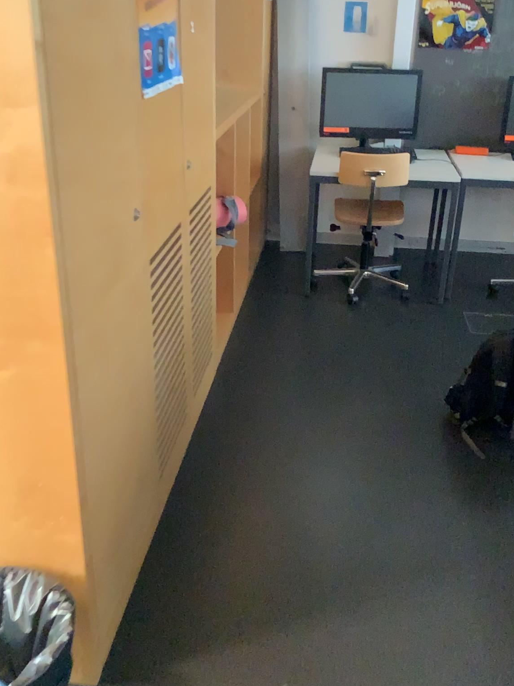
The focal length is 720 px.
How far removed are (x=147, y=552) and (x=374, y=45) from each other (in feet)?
11.3

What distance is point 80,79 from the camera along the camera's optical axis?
4.46 ft

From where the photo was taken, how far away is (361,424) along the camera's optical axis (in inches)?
113

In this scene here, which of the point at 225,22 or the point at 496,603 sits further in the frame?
the point at 225,22

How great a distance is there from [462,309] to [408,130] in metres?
1.16

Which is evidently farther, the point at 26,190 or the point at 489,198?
the point at 489,198

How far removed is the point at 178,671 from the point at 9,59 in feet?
4.75

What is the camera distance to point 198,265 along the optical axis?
2671mm

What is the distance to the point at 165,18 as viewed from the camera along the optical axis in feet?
6.56

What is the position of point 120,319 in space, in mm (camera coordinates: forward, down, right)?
(1784, -58, -336)

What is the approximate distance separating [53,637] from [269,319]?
2.52 m

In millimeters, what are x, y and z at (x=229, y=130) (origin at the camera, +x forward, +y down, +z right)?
(3436, -1024, -133)

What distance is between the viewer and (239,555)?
7.19 feet

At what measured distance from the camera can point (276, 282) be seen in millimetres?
4317

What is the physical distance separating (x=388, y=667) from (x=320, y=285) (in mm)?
2692

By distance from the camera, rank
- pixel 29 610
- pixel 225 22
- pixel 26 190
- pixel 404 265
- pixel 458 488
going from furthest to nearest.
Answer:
pixel 404 265, pixel 225 22, pixel 458 488, pixel 29 610, pixel 26 190

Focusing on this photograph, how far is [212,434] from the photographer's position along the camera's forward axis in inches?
110

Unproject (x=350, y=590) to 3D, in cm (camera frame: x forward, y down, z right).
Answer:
(207, 70, 27)

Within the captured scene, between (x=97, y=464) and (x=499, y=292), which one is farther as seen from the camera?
(x=499, y=292)

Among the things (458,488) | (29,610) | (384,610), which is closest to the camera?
(29,610)

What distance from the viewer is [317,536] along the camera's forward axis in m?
2.28

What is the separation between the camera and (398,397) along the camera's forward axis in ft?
10.1

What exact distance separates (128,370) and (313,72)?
3.30m
